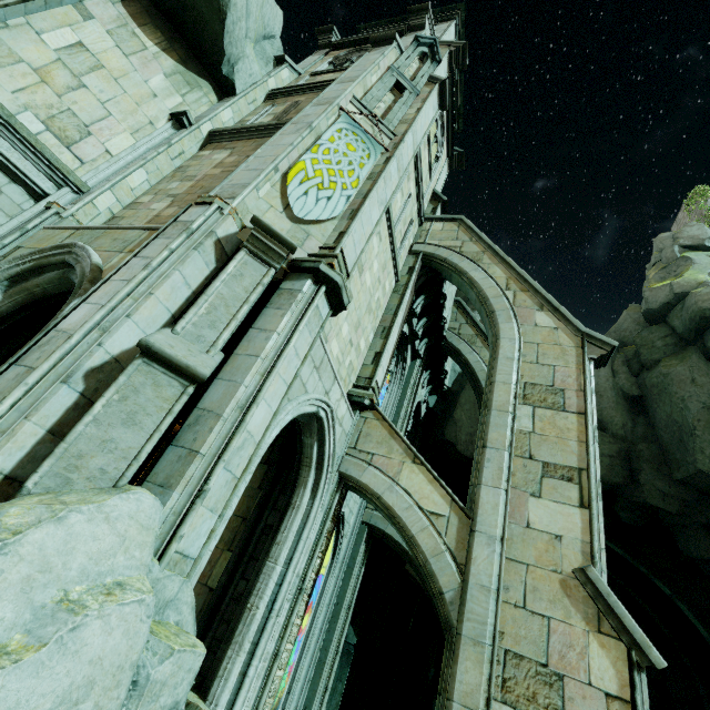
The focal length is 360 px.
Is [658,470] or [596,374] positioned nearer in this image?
[658,470]

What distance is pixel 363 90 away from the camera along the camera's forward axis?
32.2ft

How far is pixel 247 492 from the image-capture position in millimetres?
9102

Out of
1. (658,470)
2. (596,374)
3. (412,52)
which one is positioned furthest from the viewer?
(596,374)

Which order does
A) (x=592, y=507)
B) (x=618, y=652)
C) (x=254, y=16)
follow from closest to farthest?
(x=618, y=652)
(x=592, y=507)
(x=254, y=16)

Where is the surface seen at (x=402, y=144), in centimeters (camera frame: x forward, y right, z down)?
(913, 121, -541)

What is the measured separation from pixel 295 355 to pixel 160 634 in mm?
3510

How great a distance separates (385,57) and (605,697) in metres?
15.5

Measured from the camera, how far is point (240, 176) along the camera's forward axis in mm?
6586

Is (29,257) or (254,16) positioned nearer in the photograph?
(29,257)

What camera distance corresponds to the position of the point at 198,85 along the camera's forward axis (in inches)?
420

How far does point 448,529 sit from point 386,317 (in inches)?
247

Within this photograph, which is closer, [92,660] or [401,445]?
[92,660]

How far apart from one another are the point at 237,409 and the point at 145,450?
1176mm

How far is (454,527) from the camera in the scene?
7.01 meters

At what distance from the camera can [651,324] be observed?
17.8m

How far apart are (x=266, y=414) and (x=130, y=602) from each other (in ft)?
8.38

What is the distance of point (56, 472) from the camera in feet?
10.8

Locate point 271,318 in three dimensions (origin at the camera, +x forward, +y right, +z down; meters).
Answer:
(5.48, -1.29, -0.56)

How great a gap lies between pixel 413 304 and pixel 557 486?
809cm

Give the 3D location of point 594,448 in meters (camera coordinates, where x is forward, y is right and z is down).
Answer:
(7.48, 5.04, 1.98)

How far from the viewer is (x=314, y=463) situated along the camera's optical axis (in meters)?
7.62

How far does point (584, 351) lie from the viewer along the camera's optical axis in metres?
8.85
